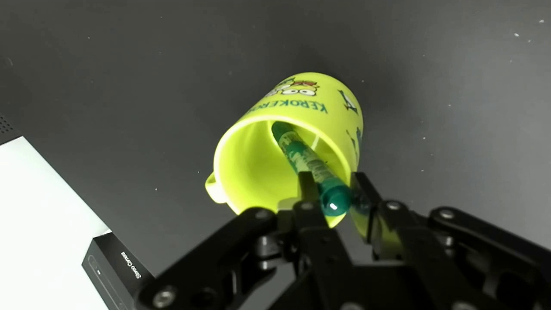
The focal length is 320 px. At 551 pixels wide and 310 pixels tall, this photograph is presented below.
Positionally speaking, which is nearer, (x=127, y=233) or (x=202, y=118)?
(x=202, y=118)

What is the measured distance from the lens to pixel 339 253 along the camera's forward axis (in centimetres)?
9.2

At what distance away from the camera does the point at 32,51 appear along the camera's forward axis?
32.2 centimetres

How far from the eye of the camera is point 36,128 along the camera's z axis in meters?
0.38

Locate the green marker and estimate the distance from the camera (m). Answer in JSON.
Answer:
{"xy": [311, 162], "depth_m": 0.184}

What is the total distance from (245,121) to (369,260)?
0.729ft

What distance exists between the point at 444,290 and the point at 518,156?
0.21 meters

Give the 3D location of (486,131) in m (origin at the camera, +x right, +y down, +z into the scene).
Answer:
(0.151, -0.018, 0.229)

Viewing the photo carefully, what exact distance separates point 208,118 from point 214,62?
5.4cm

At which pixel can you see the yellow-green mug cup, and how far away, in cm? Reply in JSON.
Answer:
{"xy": [335, 118], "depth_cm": 19.1}

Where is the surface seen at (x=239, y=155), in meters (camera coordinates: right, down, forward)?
(-0.027, -0.001, 0.226)

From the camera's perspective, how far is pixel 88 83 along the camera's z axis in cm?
32.1

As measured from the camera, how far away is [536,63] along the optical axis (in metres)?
0.20

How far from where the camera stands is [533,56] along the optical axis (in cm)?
19.9

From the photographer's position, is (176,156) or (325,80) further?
(176,156)

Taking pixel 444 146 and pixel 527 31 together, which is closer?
pixel 527 31

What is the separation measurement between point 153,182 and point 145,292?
301 millimetres

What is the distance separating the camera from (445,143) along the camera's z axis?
0.794ft

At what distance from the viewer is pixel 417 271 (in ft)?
0.28
